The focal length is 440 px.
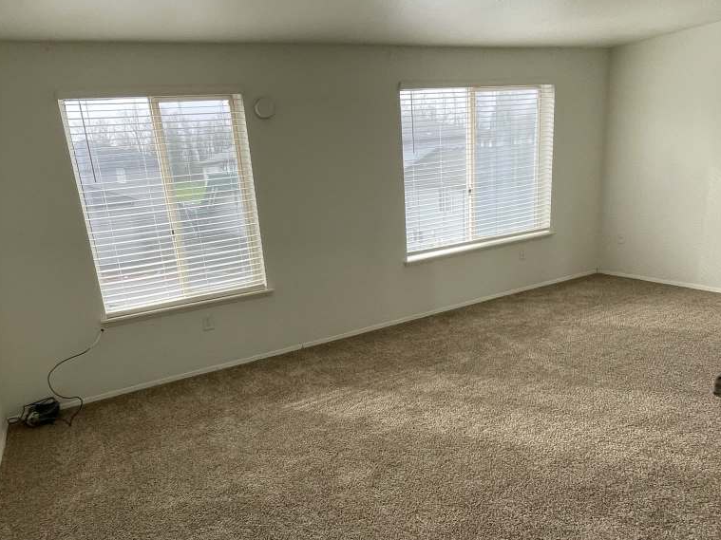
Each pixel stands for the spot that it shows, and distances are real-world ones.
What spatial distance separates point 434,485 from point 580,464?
27.8 inches

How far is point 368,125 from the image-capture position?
3.56 m

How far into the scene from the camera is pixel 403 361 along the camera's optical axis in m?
3.31

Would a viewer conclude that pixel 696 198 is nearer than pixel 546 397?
No

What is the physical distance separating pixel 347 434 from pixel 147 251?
5.98ft

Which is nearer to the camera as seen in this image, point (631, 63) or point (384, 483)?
point (384, 483)

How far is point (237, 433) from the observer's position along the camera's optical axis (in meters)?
2.51

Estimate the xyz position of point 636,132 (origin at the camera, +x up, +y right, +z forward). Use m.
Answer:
(1.38, 2.76, 4.59)

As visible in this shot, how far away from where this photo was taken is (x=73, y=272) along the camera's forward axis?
2.75 metres

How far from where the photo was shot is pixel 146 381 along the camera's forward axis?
308 cm

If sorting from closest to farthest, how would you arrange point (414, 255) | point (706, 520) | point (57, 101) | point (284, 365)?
point (706, 520), point (57, 101), point (284, 365), point (414, 255)

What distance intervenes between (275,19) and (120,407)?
2.65 metres

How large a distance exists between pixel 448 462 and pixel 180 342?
2050mm

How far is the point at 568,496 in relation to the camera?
1932mm

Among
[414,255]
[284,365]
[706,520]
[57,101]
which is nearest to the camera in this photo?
[706,520]

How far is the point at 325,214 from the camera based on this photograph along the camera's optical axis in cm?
351

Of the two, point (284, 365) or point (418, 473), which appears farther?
point (284, 365)

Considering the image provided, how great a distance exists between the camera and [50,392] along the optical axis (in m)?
2.80

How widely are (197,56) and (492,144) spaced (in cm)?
273

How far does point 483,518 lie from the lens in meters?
1.83

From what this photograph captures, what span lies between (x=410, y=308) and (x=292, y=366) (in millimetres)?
1311

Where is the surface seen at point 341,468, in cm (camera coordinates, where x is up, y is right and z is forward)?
(-98, -10, 217)

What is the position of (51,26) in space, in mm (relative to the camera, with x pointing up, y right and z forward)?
(1299, -1644, 2225)
